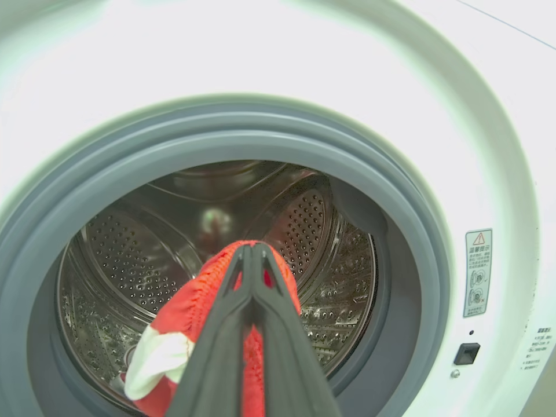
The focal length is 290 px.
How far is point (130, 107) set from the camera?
117mm

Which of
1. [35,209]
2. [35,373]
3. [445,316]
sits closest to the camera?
[35,209]

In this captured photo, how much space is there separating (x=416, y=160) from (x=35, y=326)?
0.227 m

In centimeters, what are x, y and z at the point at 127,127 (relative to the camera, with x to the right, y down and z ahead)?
(-6.5, -3.5, 11.7)

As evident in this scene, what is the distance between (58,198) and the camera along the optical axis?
0.378 ft

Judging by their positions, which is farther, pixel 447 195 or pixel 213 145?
pixel 447 195

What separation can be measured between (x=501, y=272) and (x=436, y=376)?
3.73 inches

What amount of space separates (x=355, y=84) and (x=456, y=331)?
0.198m

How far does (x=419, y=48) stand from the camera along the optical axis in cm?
14.4

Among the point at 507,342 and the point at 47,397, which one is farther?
the point at 507,342

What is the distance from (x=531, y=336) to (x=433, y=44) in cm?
23.3

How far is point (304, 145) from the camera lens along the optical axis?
0.465ft

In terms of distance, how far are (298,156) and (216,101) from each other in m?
0.048

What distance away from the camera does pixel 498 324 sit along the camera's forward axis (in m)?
0.225

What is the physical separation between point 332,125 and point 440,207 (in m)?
0.091

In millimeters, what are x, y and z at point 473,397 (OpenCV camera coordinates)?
(163, 158, 243)

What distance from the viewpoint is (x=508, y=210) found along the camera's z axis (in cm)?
19.4

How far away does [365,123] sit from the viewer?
5.92 inches

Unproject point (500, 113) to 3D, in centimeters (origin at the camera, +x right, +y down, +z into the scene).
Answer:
(12.8, -5.5, 16.6)

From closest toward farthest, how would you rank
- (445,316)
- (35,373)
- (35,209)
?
1. (35,209)
2. (35,373)
3. (445,316)

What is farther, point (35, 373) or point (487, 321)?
point (487, 321)

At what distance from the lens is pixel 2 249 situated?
4.37 inches

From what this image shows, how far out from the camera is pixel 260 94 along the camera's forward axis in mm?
131
